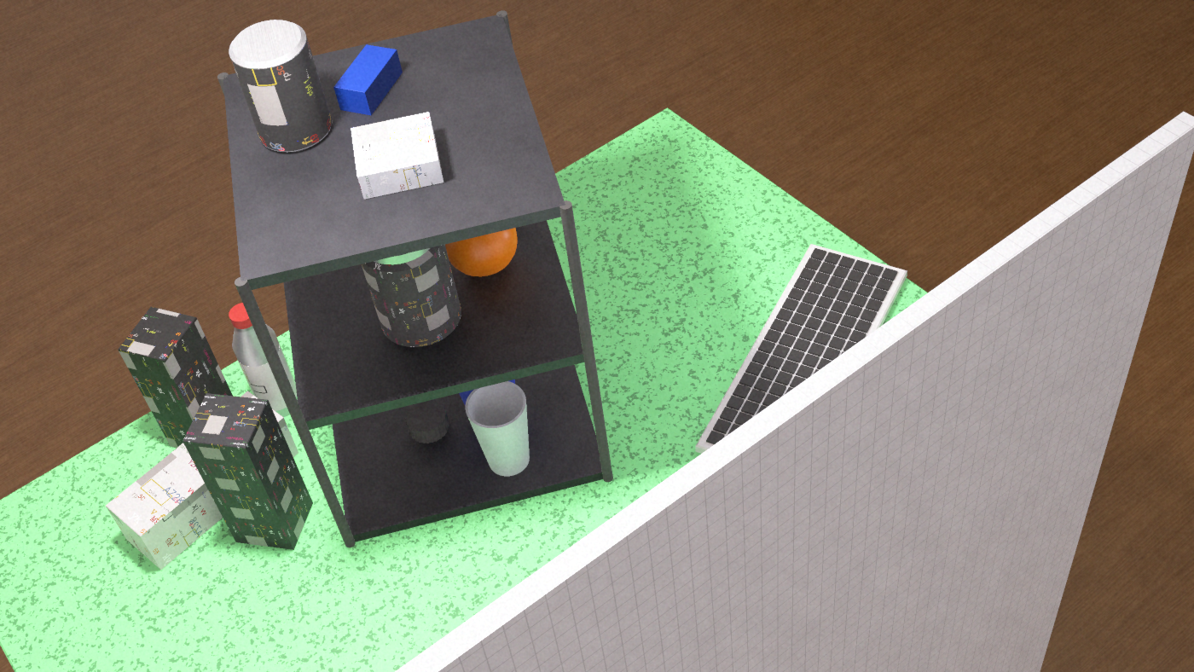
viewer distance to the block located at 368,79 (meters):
1.38
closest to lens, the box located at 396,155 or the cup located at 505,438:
box
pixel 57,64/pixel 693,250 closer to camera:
pixel 693,250
